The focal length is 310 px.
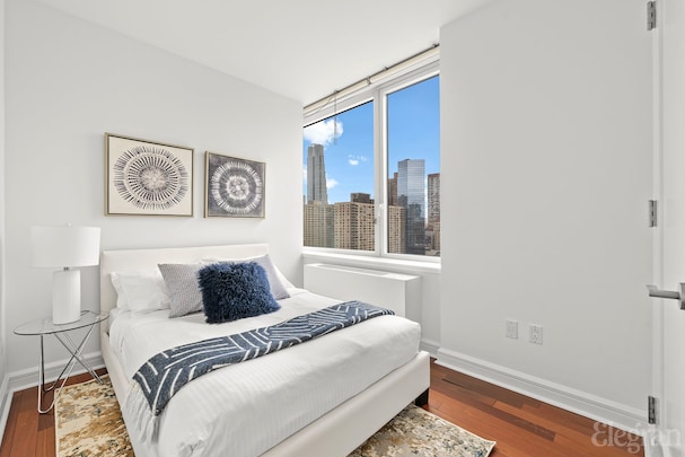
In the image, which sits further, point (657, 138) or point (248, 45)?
point (248, 45)

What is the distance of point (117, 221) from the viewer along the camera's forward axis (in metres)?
2.59

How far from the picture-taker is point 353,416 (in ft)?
4.87

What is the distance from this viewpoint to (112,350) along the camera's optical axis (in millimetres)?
2107

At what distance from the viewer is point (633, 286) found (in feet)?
5.73

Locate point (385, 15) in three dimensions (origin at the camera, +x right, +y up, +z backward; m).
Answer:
(0.33, 1.62, -2.35)

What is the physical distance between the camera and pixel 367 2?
2.22 meters

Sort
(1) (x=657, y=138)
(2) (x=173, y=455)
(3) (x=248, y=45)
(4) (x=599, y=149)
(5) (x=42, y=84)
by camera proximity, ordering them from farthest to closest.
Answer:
(3) (x=248, y=45) → (5) (x=42, y=84) → (4) (x=599, y=149) → (1) (x=657, y=138) → (2) (x=173, y=455)

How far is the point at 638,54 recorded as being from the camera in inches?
66.9

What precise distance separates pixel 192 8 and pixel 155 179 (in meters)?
1.38

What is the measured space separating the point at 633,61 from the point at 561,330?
161cm

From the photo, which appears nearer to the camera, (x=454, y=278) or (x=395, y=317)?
(x=395, y=317)

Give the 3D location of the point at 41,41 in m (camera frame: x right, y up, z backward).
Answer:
(-2.15, 1.34, -2.23)

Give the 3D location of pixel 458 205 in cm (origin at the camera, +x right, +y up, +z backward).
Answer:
(93, 18, -248)

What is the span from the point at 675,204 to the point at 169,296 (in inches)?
108

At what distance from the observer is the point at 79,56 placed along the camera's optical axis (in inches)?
93.8

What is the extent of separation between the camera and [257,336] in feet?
5.48

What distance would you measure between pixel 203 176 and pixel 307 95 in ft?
5.27

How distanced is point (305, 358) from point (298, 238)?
2559mm

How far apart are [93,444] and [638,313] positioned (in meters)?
2.99

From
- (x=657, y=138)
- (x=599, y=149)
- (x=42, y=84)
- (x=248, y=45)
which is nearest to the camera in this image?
(x=657, y=138)

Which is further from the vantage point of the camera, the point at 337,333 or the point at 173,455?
the point at 337,333

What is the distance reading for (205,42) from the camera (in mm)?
2698
